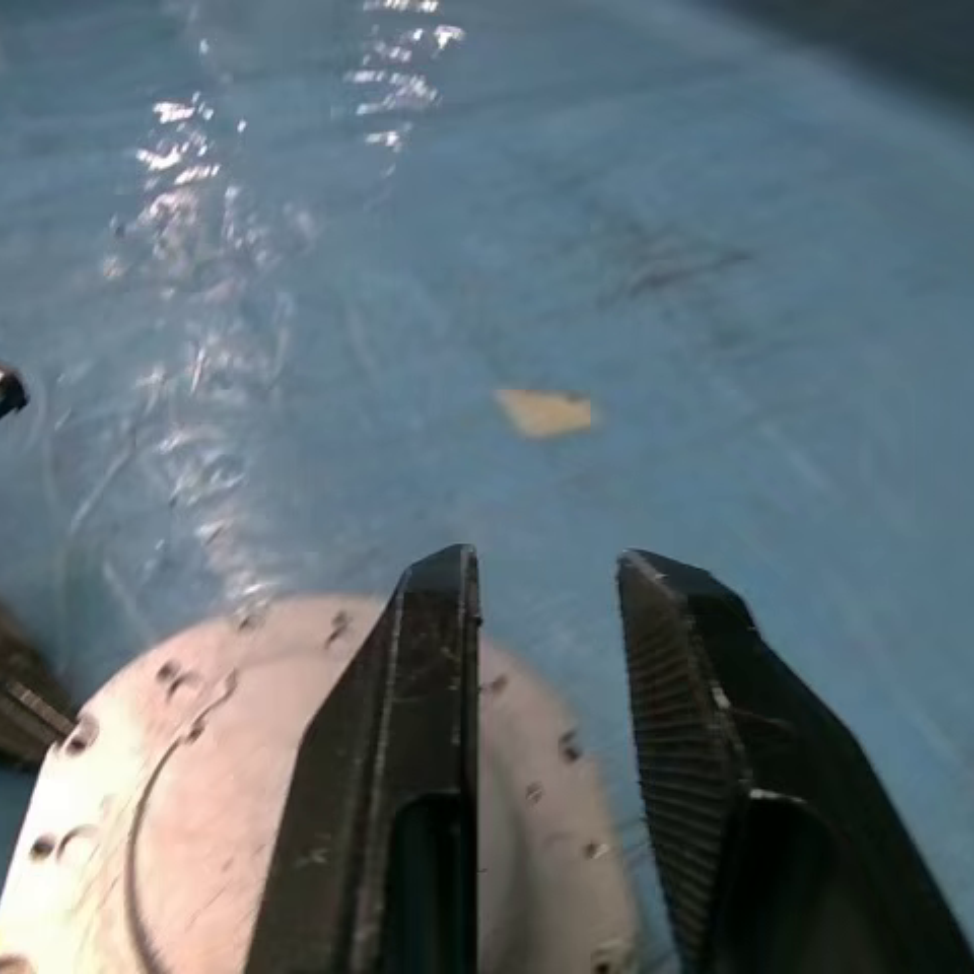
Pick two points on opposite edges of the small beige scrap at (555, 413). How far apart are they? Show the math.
Actual size: about 2.5 cm
Edge pixels: (508, 413), (591, 413)
Size in pixels = 591 - 508 = 83 px
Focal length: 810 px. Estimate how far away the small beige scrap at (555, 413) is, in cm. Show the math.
Distance from the camera = focal length * actual size / size in pixels = 810 * 2.5 / 83 = 24.4 cm
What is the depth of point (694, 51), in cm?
42.9
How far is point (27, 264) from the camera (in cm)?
32.7
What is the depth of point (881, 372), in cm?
25.0
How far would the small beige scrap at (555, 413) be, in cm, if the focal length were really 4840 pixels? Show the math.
Distance from the camera = focal length * actual size / size in pixels = 4840 * 2.5 / 83 = 145.8 cm
